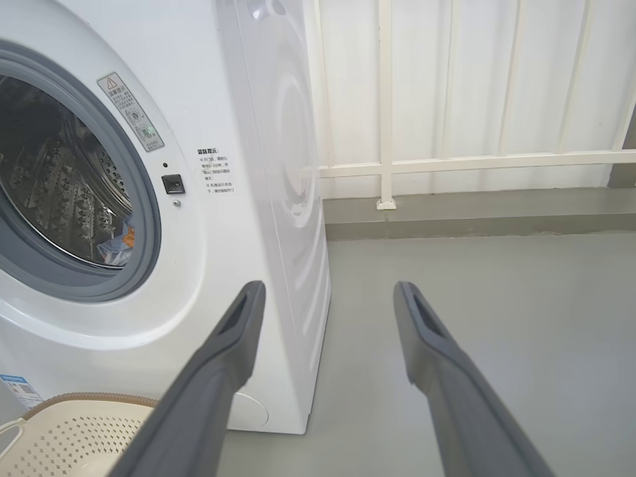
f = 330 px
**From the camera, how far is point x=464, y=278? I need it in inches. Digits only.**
36.2

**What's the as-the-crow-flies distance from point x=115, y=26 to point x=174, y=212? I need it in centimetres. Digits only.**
18.2

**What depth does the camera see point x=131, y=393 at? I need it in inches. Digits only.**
20.4

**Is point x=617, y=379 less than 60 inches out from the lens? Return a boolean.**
True

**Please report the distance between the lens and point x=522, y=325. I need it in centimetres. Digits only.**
72.1

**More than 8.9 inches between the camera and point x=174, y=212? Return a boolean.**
True

